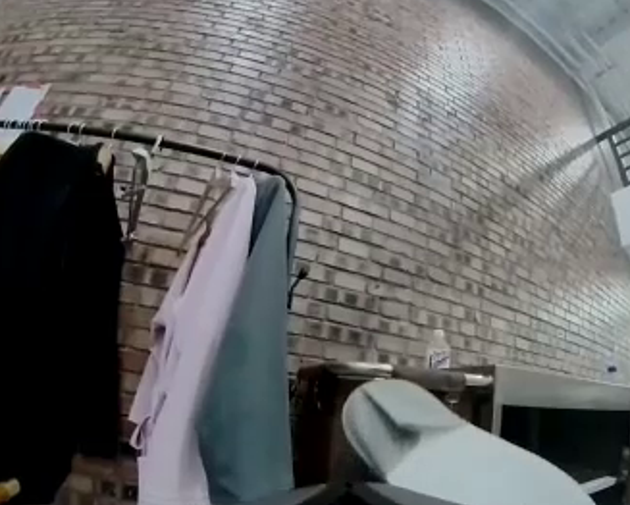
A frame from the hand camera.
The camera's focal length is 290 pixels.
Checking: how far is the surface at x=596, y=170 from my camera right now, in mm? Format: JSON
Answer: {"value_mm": 2315}
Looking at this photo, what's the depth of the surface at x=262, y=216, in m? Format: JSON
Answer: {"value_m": 0.47}
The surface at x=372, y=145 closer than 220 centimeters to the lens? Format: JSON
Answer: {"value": true}
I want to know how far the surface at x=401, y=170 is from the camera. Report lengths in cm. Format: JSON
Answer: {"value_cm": 123}
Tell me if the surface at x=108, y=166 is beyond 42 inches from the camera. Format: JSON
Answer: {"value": false}
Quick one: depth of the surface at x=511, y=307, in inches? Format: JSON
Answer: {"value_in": 46}
